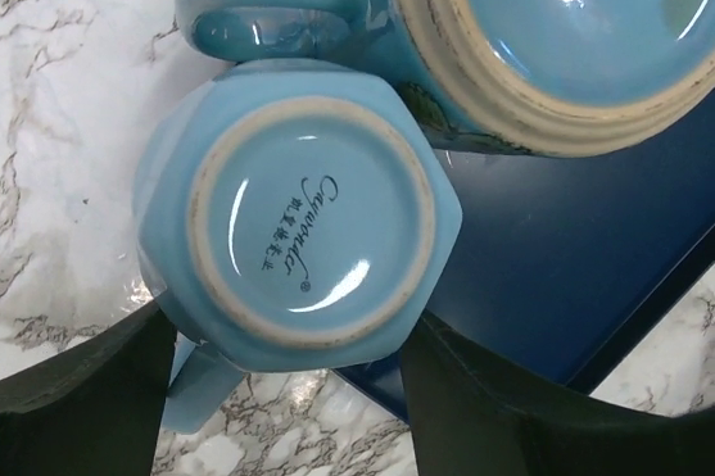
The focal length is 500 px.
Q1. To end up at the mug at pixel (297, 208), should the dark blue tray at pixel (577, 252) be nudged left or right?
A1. left

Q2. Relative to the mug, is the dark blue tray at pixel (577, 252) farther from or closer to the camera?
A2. farther

